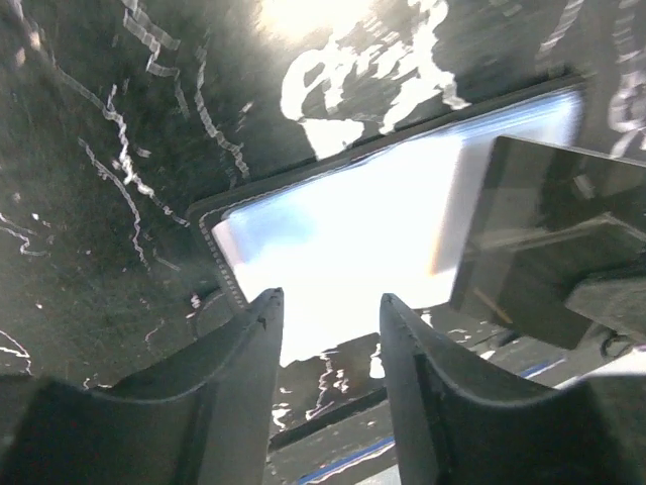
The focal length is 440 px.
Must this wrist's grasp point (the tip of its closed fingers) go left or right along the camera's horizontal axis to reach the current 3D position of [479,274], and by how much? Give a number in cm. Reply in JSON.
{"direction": "right", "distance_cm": 6.4}

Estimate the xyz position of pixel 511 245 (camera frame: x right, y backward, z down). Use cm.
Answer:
(7.3, -16.6, 0.1)

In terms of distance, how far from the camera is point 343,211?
15.9 centimetres

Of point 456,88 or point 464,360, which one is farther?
point 456,88

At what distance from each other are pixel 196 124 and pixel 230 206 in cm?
3.0

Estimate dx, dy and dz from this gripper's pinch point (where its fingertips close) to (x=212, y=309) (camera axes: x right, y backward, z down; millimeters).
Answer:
(-47, -30, 8)

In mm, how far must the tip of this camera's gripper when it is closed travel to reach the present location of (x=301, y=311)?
46

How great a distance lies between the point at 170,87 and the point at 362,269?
0.102 m

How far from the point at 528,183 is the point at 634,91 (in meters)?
0.080

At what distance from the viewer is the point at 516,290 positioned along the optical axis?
6.84 inches

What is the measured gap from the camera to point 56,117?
0.373 feet

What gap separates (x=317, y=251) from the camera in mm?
167

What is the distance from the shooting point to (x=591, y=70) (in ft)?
0.543

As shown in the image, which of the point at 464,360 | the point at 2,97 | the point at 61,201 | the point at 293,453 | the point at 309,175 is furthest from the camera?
the point at 293,453

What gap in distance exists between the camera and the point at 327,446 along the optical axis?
0.316 meters

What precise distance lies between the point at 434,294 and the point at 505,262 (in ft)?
0.158

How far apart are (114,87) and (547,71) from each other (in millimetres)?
146

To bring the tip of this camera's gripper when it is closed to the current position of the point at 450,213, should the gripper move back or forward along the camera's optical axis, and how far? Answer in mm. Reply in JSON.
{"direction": "forward", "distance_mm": 26}

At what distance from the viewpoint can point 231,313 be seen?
0.606 feet

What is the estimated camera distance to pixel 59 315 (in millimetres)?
155

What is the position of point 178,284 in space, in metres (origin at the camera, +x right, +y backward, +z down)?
(-0.054, -0.164, 0.016)

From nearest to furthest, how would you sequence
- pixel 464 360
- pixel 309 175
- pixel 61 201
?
pixel 464 360 < pixel 61 201 < pixel 309 175

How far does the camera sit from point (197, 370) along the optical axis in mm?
81

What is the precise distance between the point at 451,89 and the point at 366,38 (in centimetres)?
3.9

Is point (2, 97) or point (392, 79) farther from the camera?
point (392, 79)

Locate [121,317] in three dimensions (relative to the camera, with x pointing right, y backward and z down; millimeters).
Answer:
(-76, -165, 28)
